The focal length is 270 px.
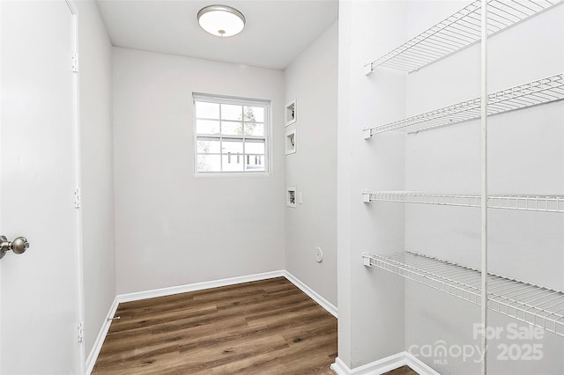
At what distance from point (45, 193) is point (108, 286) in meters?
1.59

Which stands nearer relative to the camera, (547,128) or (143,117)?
(547,128)

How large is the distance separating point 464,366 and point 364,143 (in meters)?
1.31

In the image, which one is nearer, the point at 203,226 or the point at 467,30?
the point at 467,30

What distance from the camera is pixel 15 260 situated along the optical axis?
92 centimetres

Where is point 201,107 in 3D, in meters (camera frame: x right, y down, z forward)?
(-0.92, -0.91, 3.14)

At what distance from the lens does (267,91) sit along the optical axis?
129 inches

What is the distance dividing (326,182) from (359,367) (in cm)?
144

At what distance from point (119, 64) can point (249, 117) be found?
1419 millimetres

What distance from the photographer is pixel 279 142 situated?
10.9 feet

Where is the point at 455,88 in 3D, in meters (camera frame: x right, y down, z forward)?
(0.92, -0.53, 1.46)

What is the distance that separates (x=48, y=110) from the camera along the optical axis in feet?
3.96

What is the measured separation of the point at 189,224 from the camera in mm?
2996

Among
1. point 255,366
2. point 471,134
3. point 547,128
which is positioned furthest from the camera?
point 255,366

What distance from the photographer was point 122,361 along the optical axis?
182 cm

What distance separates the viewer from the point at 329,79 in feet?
8.09

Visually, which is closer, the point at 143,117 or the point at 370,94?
the point at 370,94

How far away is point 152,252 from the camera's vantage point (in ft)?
9.37

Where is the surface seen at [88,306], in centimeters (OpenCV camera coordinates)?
(-123, 76, 175)

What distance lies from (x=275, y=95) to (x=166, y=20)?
1.38 meters

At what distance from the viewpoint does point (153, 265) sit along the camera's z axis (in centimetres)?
286

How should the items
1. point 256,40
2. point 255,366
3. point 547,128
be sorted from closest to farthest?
point 547,128
point 255,366
point 256,40

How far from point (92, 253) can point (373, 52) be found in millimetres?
2223
